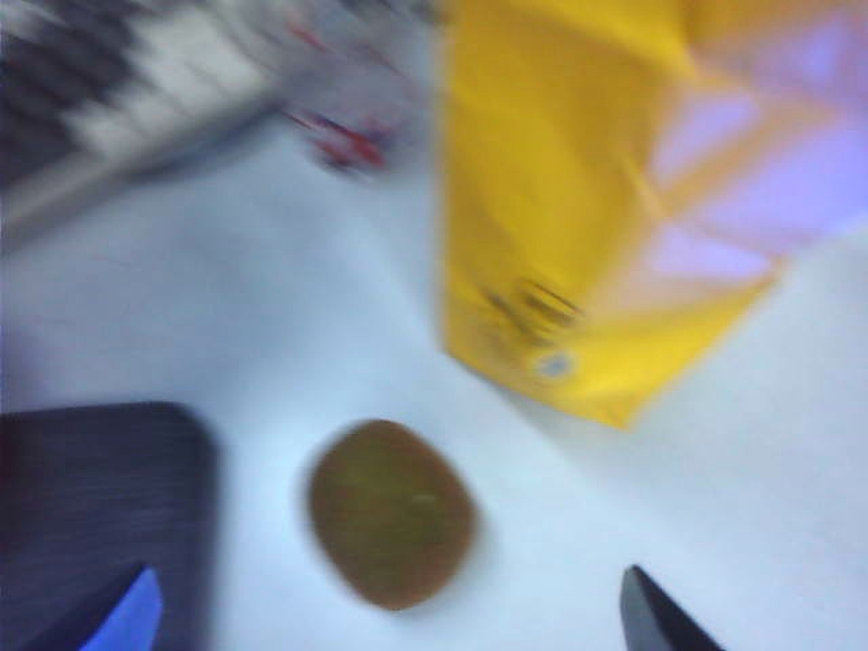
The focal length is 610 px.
[request] Question for the scene: gripper goes 1 inch ahead in its facing direction — is the bag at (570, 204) still beyond it?
1. No
2. Yes
[reply] 2
[request] Relative to my gripper, is the bag on the left or the right?
1. right
2. left
[reply] 1
[request] By how much should the gripper move forward to bring its tips level with the kiwifruit?
1. 16.5 inches
2. 10.0 inches
3. 3.7 inches
4. 6.1 inches
[reply] 3
[request] Is the gripper lined up with the kiwifruit to within 2 inches?
1. No
2. Yes
[reply] 1
[request] Determine the vertical component, in the gripper camera image, of the bag's offset from the gripper's pointing line.
1. down by 1.4 inches
2. up by 1.4 inches
[reply] 2
